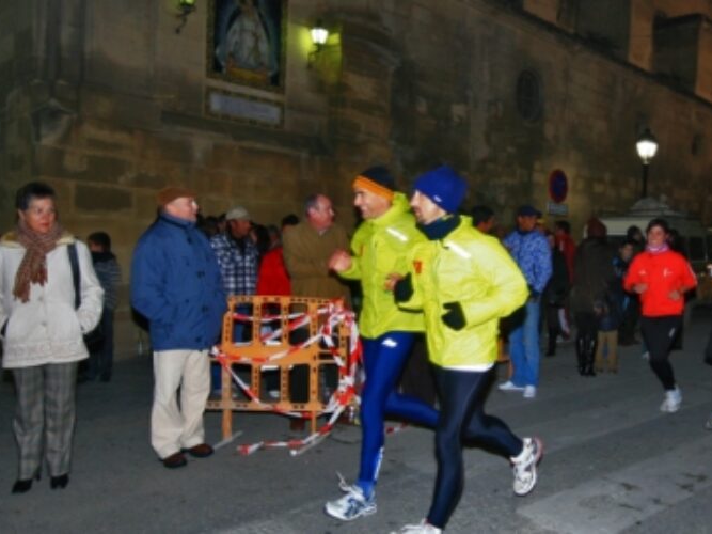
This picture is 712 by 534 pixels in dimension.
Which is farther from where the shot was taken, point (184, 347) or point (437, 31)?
point (437, 31)

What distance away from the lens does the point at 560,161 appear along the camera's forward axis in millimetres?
18558

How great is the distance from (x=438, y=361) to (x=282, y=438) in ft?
9.09

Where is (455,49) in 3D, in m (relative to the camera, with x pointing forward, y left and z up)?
(15.70, -2.22, 4.85)

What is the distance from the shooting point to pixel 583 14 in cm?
2360

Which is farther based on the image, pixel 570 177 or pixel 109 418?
pixel 570 177

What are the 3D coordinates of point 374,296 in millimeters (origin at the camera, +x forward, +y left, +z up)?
(4539, -121, -187)

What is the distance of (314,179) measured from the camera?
12.6m

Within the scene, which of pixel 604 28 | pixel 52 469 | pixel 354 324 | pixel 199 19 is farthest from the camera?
pixel 604 28

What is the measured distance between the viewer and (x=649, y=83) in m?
21.4

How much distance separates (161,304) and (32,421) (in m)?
1.07

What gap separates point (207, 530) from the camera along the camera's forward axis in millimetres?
4222

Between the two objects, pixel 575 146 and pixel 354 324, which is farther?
pixel 575 146

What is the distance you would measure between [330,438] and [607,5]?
22.7m

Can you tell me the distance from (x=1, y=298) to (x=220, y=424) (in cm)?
247

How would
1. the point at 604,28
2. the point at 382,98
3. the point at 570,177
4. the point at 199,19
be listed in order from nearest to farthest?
1. the point at 199,19
2. the point at 382,98
3. the point at 570,177
4. the point at 604,28

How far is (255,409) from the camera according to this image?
19.7 feet

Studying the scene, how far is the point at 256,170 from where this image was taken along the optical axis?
1190 cm

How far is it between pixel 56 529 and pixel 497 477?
110 inches

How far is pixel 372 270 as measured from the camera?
464 cm

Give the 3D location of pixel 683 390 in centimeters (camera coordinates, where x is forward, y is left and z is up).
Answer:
(787, -381, -144)

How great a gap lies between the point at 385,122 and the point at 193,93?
371cm

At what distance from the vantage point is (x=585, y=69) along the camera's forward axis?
19.3 metres
